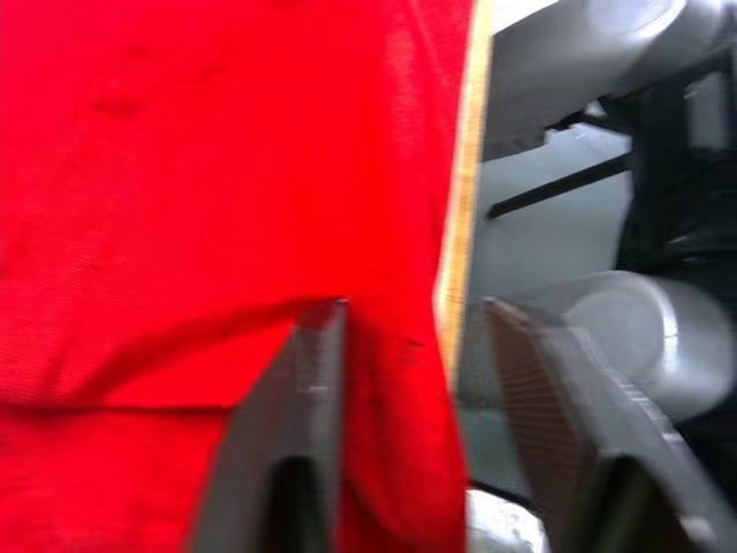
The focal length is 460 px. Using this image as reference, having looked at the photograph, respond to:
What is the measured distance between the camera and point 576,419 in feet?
0.211

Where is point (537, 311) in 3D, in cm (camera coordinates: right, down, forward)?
(3.2, 0.7, 8.8)

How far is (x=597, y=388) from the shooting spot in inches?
2.64

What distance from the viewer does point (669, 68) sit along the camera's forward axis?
0.309m

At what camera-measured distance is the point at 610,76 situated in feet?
1.029

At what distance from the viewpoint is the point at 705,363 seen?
0.852 feet

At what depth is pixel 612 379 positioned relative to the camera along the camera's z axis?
0.070 meters

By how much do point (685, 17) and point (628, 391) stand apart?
0.329m

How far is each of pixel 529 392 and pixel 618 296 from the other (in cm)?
24.9

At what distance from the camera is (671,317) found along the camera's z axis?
26.7cm

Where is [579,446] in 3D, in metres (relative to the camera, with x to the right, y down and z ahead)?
(0.030, 0.024, 0.063)

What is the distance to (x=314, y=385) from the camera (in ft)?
0.229

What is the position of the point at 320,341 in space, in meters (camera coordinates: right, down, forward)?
(-0.008, 0.011, 0.077)

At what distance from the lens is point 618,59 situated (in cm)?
30.3

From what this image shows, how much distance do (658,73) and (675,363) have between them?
0.202 metres
